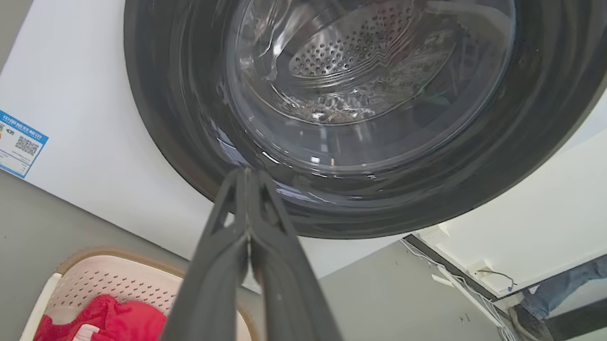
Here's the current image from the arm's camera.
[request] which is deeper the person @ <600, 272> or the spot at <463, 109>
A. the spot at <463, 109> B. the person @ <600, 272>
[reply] B. the person @ <600, 272>
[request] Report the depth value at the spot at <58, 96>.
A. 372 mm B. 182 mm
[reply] A. 372 mm
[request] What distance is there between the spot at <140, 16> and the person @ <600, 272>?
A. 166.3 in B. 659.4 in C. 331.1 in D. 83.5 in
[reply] D. 83.5 in
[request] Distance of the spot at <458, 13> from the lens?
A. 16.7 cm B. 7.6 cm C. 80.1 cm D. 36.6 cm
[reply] D. 36.6 cm
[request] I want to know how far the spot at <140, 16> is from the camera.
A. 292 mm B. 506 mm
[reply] A. 292 mm
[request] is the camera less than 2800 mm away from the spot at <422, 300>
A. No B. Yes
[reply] B. Yes
